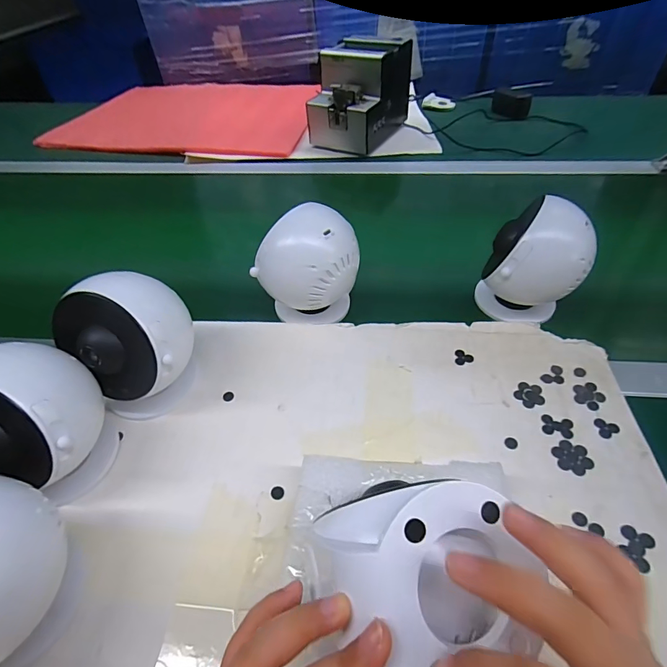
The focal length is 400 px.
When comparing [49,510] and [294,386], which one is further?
[294,386]

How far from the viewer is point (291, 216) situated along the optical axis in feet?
1.25

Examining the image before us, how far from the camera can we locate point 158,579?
0.28 metres

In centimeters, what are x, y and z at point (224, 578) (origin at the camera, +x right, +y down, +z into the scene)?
(-7.6, 17.0, 28.0)

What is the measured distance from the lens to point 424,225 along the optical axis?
122.8cm

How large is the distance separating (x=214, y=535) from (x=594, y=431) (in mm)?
324

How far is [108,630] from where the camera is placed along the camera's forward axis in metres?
0.26

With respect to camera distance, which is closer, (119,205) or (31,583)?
(31,583)

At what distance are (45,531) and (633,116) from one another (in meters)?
1.18

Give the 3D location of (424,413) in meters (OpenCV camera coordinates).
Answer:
(0.083, 0.073, 0.368)

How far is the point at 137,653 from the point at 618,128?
46.67 inches

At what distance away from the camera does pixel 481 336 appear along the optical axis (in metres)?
0.42

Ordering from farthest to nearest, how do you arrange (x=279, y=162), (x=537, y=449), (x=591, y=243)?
(x=279, y=162) → (x=591, y=243) → (x=537, y=449)

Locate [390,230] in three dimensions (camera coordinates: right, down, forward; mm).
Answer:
(173, -312, 1225)

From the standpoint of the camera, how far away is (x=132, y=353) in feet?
1.05

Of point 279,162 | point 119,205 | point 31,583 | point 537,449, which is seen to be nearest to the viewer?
point 31,583

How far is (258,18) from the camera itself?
37.43 inches

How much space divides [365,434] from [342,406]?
1.35 inches

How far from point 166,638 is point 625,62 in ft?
4.57

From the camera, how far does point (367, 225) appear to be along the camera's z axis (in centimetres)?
120.4

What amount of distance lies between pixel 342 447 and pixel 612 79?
1.21 metres

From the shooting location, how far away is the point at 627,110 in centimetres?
86.4
